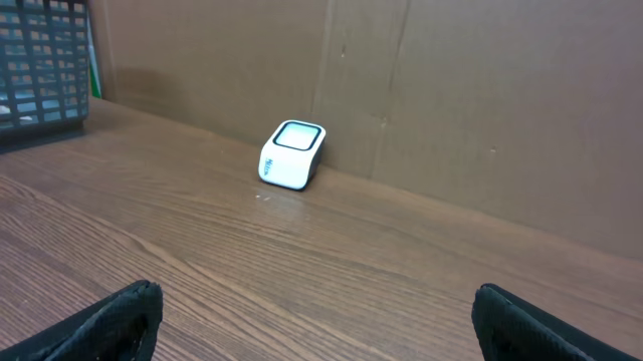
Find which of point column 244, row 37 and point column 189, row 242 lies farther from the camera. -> point column 244, row 37
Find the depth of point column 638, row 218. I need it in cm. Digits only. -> 49.1
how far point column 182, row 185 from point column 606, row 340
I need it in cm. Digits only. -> 58.1
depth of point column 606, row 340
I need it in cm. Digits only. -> 34.3
